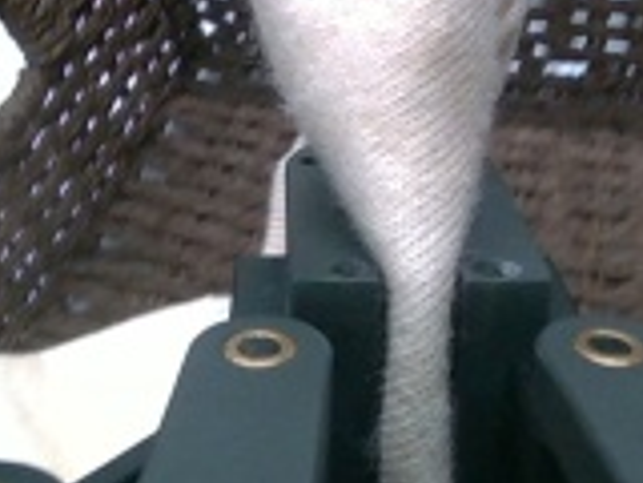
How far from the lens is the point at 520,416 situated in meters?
0.085

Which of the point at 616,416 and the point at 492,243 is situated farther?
the point at 492,243

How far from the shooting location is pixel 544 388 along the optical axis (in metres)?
0.075

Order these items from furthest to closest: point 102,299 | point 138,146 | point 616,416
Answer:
1. point 138,146
2. point 102,299
3. point 616,416

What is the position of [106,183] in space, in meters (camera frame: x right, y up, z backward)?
(-0.072, 0.020, -0.291)

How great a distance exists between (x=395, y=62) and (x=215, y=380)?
0.114 ft

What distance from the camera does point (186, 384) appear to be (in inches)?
2.81

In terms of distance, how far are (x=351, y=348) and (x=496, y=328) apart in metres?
0.014

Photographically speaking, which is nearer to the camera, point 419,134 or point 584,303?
point 419,134

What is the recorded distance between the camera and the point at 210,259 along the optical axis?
0.910 ft

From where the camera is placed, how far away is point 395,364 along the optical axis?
0.088 meters

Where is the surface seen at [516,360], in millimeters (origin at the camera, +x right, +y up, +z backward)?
(19, -11, -85)

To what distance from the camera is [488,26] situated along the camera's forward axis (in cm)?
8.5

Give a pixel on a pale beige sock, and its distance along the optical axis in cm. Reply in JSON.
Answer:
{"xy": [387, 46], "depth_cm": 8.3}

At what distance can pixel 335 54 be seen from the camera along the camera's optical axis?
3.40 inches

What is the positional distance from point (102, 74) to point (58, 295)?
0.073 meters

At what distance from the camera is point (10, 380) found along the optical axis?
8.77 inches

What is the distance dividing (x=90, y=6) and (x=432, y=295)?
0.712 feet
